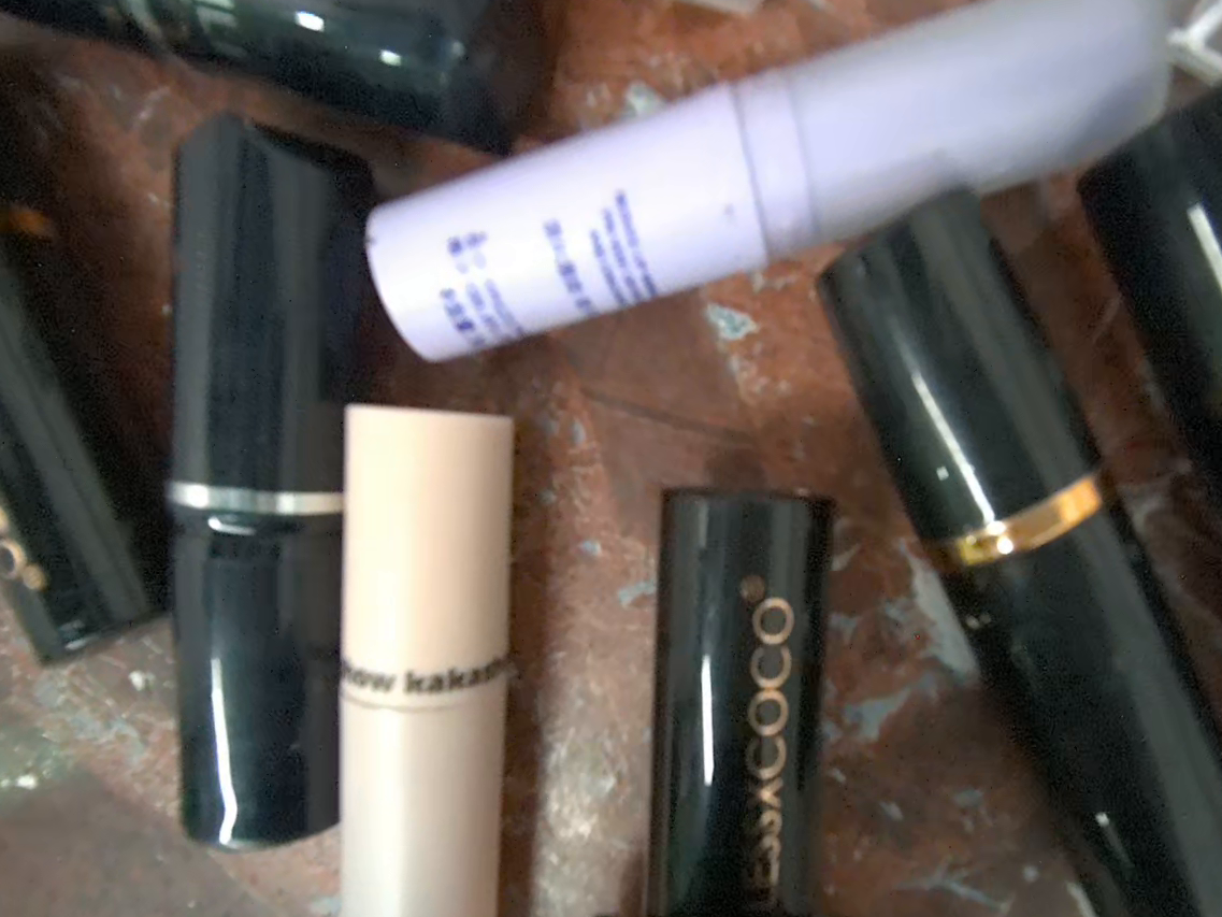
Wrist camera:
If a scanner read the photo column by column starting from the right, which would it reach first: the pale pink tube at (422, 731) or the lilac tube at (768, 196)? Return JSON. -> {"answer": "the lilac tube"}
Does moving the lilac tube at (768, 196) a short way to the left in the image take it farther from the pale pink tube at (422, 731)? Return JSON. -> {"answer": "no"}
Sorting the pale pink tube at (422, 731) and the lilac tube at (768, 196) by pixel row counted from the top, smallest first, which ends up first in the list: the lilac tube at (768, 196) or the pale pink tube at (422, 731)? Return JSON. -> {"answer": "the lilac tube"}
